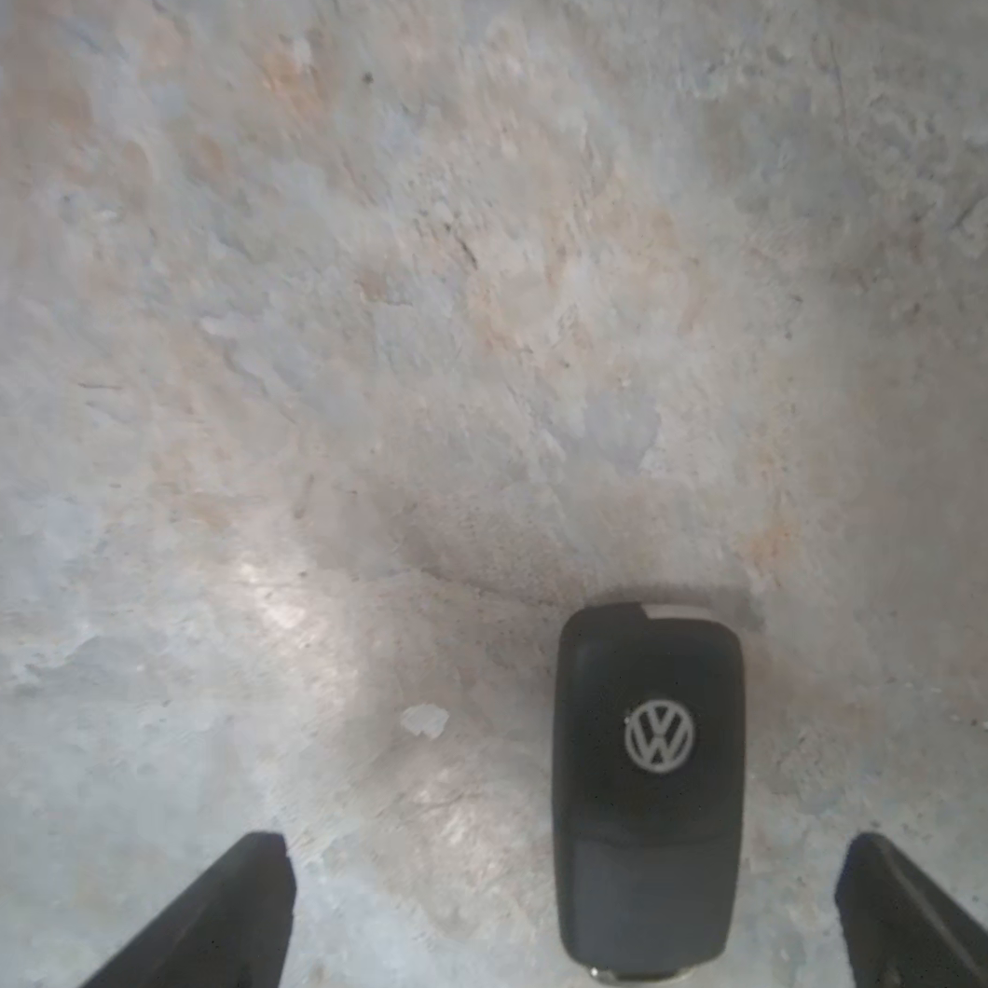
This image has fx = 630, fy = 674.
which way to nudge the arm for the car key @ (647, 796), left or right Answer: Right
